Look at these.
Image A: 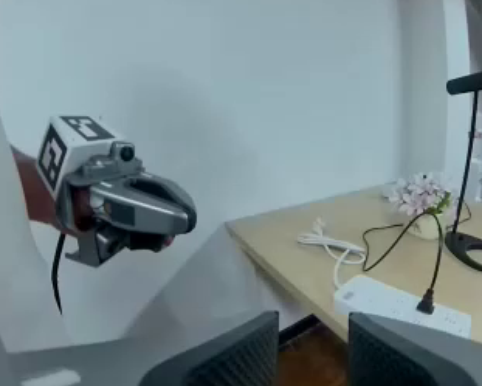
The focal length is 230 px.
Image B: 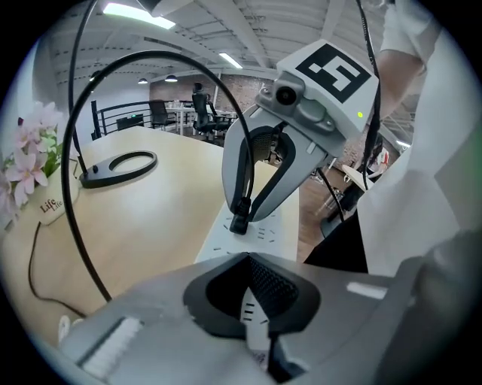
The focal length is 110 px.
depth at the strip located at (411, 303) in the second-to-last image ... 11.4 inches
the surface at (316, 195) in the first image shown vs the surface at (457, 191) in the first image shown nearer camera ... the surface at (457, 191) in the first image shown
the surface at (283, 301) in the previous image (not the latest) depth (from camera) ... 41.3 inches
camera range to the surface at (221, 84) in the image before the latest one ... 31.3 inches
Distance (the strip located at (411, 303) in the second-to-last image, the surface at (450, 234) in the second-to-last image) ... 14.4 inches
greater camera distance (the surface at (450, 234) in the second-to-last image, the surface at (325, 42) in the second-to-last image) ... the surface at (325, 42) in the second-to-last image
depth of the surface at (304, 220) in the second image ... 56.0 inches
